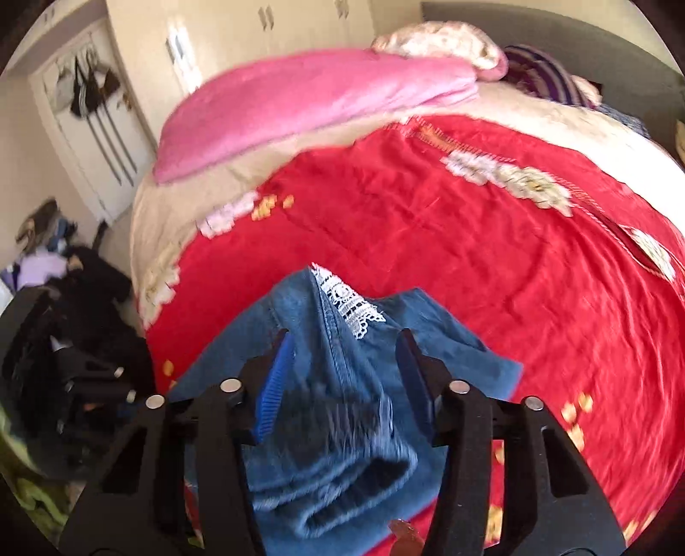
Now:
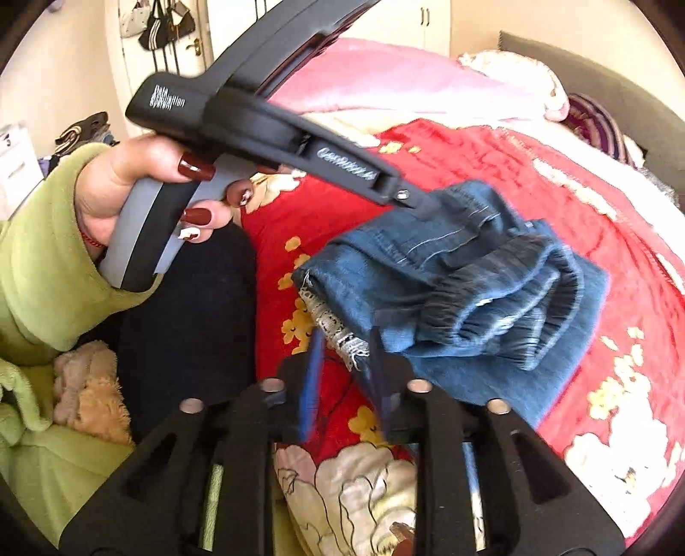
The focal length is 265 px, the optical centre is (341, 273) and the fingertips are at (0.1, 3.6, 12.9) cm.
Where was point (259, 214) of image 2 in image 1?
[150, 332]
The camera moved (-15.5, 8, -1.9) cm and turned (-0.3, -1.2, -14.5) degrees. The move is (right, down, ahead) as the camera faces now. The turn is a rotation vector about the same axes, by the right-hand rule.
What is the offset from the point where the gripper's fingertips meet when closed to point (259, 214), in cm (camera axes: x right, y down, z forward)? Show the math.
In image 1: (150, 332)
Lens distortion: too large to triangulate
Estimated depth: about 29.0 cm
Right of the camera: about -9.5 cm
Down from the camera: about -6.8 cm
Offset = (right, down, depth) - fingertips = (-9.5, -6.8, 29.0) - (0.1, 3.6, 12.9) = (-9.6, -10.4, 16.1) cm
Between the fingers? no
